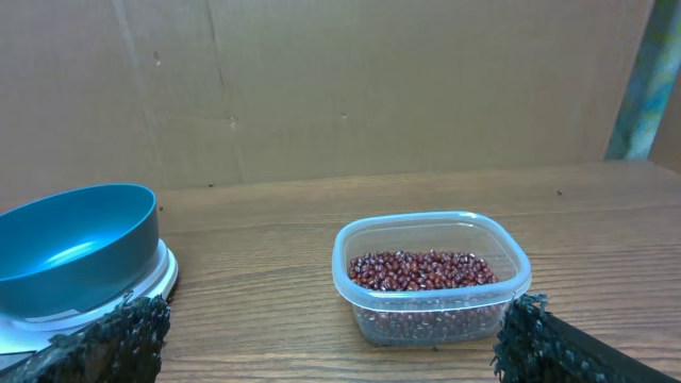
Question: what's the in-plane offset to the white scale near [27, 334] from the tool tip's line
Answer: Translate 0.279 m to the left and 0.174 m down.

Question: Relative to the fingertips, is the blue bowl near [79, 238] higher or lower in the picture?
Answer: In the picture, the blue bowl near [79, 238] appears higher than the fingertips.

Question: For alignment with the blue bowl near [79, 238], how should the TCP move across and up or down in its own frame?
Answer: To line the gripper up with the blue bowl near [79, 238] in its own frame, it should move 0.298 m to the left and 0.143 m down.

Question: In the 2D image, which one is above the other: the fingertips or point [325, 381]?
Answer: The fingertips appear above point [325, 381] in the 2D image.

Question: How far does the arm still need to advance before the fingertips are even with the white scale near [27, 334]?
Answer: 0.151 m in the pointing direction.

